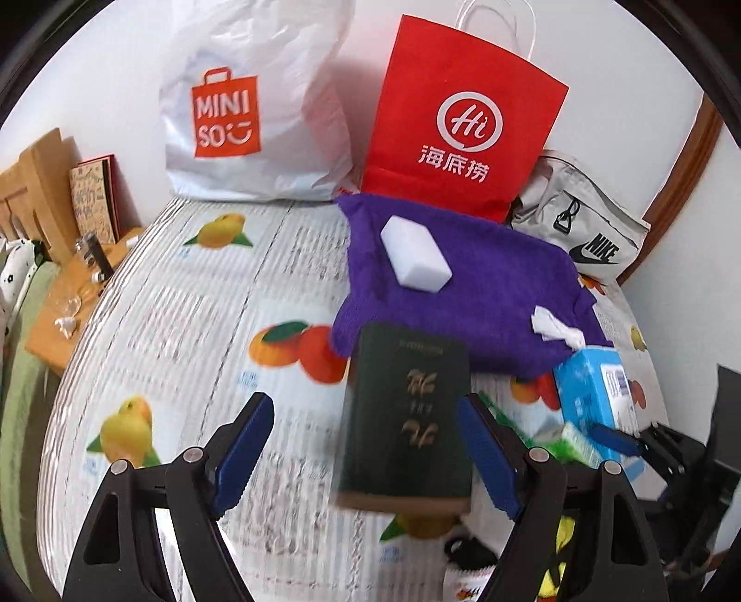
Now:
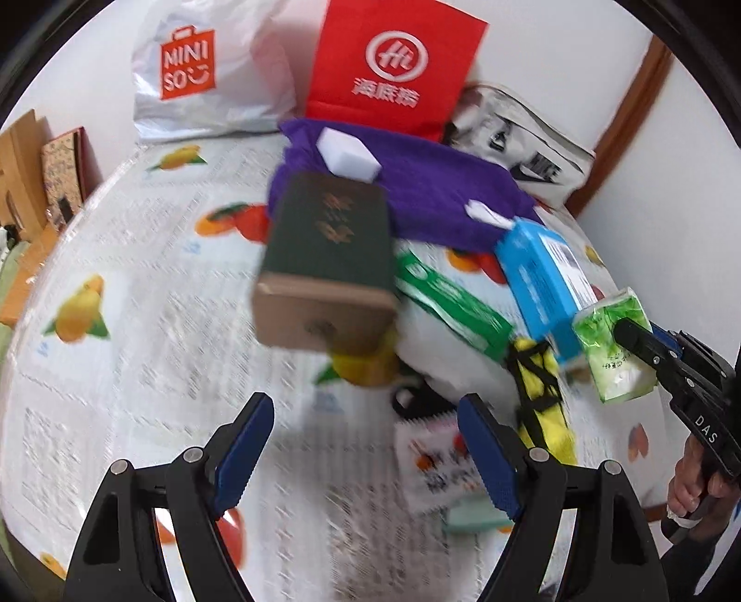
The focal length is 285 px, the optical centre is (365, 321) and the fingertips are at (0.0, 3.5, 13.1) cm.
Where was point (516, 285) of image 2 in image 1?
[568, 413]
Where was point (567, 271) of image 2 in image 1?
[618, 404]
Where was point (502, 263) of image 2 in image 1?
[558, 387]
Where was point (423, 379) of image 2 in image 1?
[475, 536]
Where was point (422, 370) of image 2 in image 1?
[476, 537]
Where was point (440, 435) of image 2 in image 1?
[480, 580]
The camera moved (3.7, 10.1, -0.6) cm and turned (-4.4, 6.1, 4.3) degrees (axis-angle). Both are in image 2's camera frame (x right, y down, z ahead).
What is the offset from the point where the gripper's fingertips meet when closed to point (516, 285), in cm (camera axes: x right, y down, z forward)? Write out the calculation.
Match in image 1: (568, 413)
Lens distortion: too large to triangulate
Depth by eye: about 27.1 cm
Right of the camera: about 16.0 cm
Down from the camera: about -3.8 cm
From the fingertips = (right, down, depth) - fingertips = (16.0, -3.8, 27.1) - (0.0, 3.5, 13.1) = (16.0, -7.3, 14.0) cm
Between the fingers? no
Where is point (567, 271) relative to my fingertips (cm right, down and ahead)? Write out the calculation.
Match in image 1: (618, 404)
Lens distortion: too large to triangulate
Depth by eye: about 23.4 cm
Right of the camera: about 20.6 cm
Down from the camera: about -5.1 cm
From the fingertips = (right, down, depth) - fingertips = (20.6, -5.1, 23.4) - (0.0, 3.5, 13.1) = (20.6, -8.6, 10.3) cm
Between the fingers? no
